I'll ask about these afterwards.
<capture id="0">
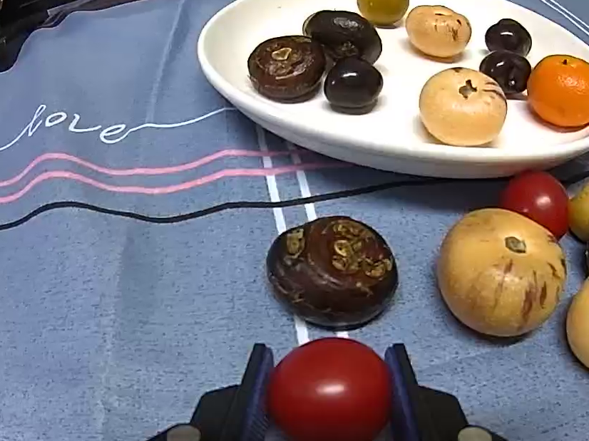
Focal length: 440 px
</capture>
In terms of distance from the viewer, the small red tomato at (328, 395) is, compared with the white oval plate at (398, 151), closer.
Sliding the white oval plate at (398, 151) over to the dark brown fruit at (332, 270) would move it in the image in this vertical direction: down.
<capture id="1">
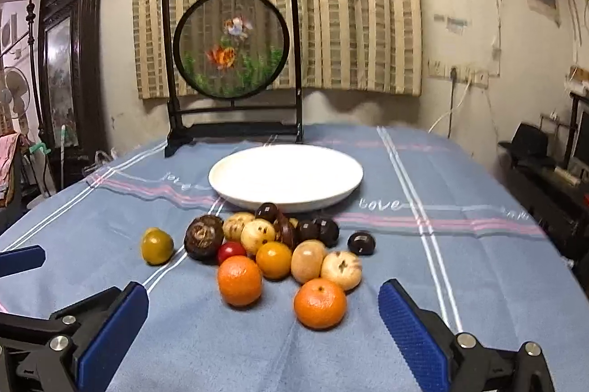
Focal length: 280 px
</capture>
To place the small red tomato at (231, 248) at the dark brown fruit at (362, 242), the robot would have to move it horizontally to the right in the image.
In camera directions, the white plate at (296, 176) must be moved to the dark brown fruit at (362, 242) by 5.1 cm right, 9.1 cm down and 20.0 cm back.
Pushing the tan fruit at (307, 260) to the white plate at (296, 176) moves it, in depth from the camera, farther
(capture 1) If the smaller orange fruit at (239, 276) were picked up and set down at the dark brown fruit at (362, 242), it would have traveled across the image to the right.
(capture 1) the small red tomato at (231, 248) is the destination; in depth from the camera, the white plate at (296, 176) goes closer
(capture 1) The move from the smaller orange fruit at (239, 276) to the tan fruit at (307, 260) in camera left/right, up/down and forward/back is 6.1 cm right, 1.0 cm up and 2.1 cm forward.
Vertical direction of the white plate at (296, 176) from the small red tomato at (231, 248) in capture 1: up
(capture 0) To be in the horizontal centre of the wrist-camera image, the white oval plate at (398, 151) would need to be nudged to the left.
